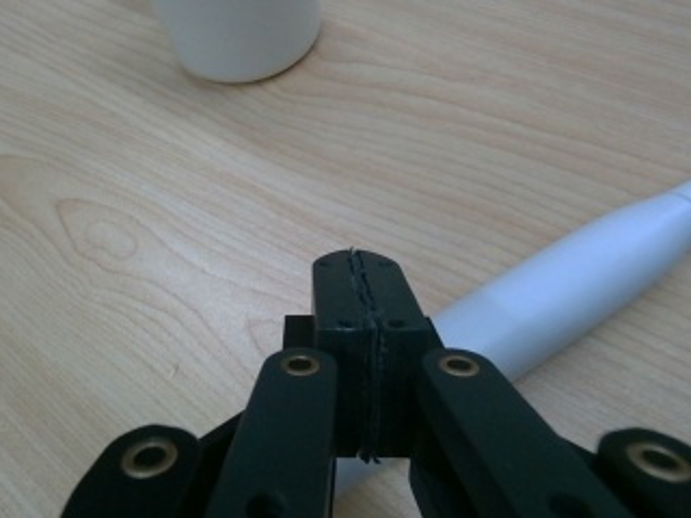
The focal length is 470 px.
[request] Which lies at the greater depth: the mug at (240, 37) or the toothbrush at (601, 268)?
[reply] the mug
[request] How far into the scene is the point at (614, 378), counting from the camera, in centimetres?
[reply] roughly 13.4 cm
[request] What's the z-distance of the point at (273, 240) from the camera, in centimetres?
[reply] roughly 16.3 cm
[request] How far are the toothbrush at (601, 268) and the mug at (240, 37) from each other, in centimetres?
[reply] roughly 15.2 cm
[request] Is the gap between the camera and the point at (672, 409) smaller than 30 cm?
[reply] yep
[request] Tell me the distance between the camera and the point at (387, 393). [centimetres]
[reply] roughly 7.9 cm
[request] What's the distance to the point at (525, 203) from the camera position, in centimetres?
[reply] roughly 16.5 cm
